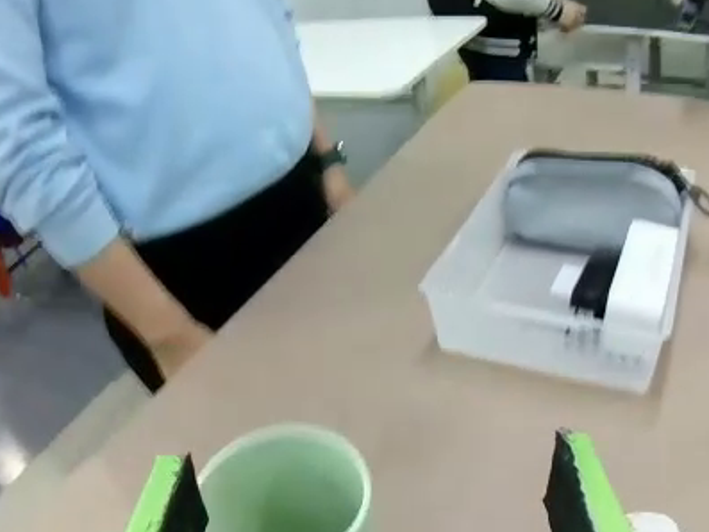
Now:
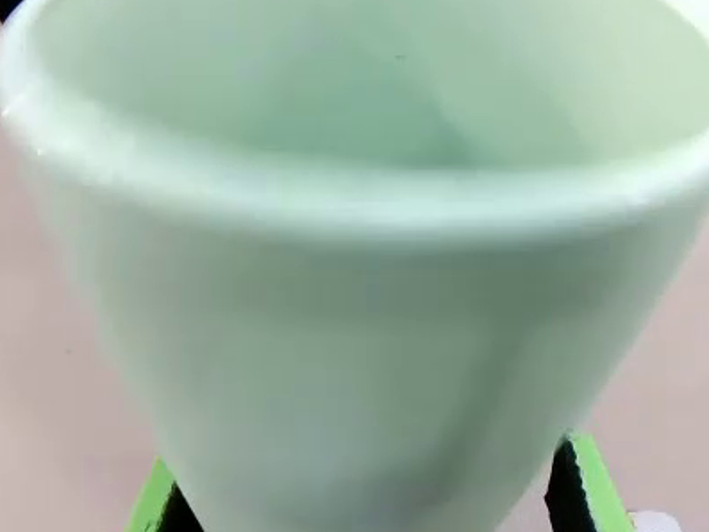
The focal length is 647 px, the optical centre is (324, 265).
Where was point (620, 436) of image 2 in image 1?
out of view
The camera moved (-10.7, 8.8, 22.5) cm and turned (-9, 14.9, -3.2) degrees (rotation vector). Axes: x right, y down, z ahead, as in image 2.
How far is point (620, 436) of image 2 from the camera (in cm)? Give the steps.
In image 1: out of view, so can't triangulate
Depth by eye ≈ 21.0 cm
